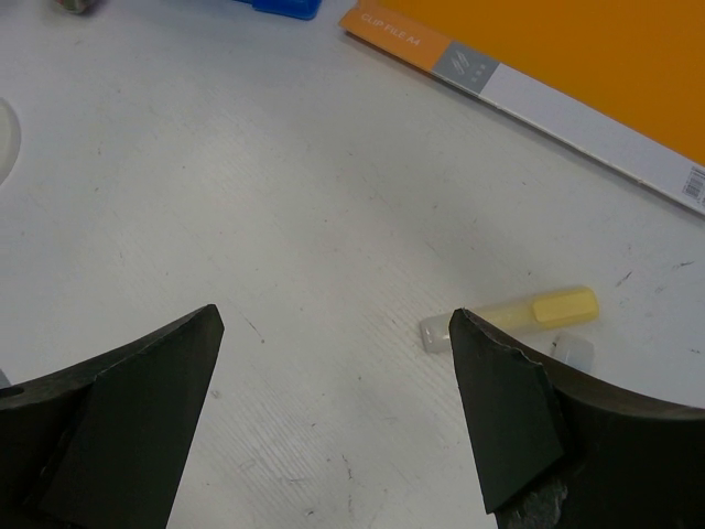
**Say how far pixel x=340, y=174 is from the yellow highlighter @ x=540, y=309. In centimetres, please. Number only.**
17.2

**Say how far pixel x=127, y=348 is from pixel x=655, y=154. In centimetres, please. Number only.**
35.5

**Say how far pixel x=561, y=21 is from pixel x=155, y=349. In centimetres, please. Number only.**
38.6

**Say how far pixel x=269, y=234 is from pixel x=614, y=19. In centimetres, please. Number only.**
32.0

**Would you say pixel x=127, y=348 or the yellow highlighter @ x=540, y=309 is farther from the camera?**
yellow highlighter @ x=540, y=309

**Which object lies further away from the lens, pixel x=155, y=349 or pixel x=340, y=174?**
pixel x=340, y=174

**Where along the depth axis is pixel x=561, y=21, counting from the camera? In centimetres, please. Number only.**
33.9

